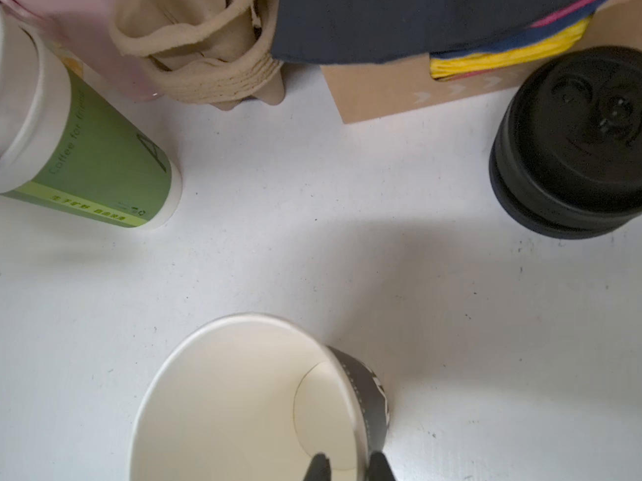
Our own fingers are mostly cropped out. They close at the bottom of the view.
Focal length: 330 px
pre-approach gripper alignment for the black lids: right by 12 centimetres, up by 7 centimetres
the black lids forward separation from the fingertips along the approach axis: 11 centimetres
